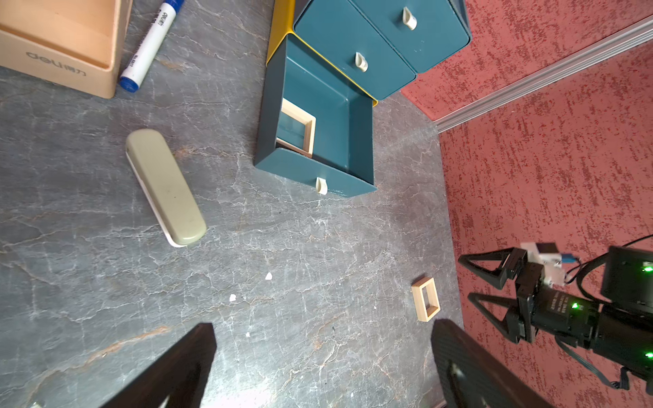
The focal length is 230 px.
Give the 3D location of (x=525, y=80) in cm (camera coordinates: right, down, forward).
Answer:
(57.8, -32.8, 65.3)

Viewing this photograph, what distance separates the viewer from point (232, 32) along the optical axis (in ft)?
1.081

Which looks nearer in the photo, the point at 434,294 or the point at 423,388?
the point at 423,388

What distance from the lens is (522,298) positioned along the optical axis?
30.7cm

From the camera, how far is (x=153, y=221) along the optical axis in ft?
0.742

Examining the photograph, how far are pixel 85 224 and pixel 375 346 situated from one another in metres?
0.414

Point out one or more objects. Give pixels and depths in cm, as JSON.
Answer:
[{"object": "oblong beige-grey block", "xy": [166, 187], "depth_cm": 20.5}]

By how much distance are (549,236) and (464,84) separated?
0.448m

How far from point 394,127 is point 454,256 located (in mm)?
402

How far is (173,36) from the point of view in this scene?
0.274 meters

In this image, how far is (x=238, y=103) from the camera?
0.314m

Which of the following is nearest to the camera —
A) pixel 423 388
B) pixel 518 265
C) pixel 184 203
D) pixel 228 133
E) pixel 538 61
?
pixel 184 203

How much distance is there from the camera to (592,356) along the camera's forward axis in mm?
493

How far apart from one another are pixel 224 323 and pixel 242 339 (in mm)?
28

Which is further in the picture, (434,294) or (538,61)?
(538,61)

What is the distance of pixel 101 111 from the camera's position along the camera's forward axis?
0.217 m

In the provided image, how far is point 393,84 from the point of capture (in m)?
0.370

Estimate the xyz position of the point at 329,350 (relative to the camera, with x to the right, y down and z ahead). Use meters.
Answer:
(0.009, 0.201, 0.331)
